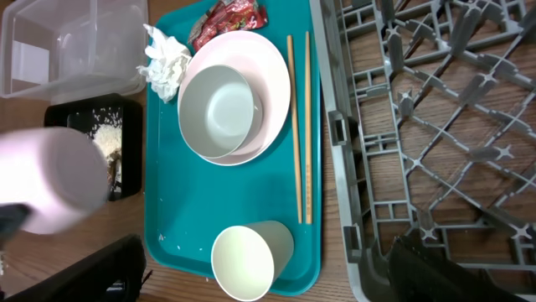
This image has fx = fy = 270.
Question: Distance between end-effector fingertips and the deeper bowl at (220, 109)?
A) 20.6 cm
B) 32.1 cm
Answer: B

Question: Is the gripper more to the left than the teal tray at (205, 197) is?
A) Yes
B) No
Answer: B

Question: Give me the side offset to the pale plate at (240, 49), measured from the fingertips.
A) 3.7 cm to the left
B) 3.7 cm to the right
Answer: A

Question: Vertical misalignment, gripper frame, to the pale plate at (240, 49): how much and which way?
A) 4.1 cm down
B) 4.1 cm up
Answer: B

Question: How should I move, left or right, to get my gripper in line with the cup at (254, 247)?
A) right
B) left
Answer: B

Question: image from the wrist: is it up or down to get on the red wrapper at (235, 15)
A) up
B) down
Answer: A

Question: How big is the sideways gap from the hand to the red wrapper at (235, 15), and which way?
A) 4.3 cm to the right
B) 4.3 cm to the left
Answer: B

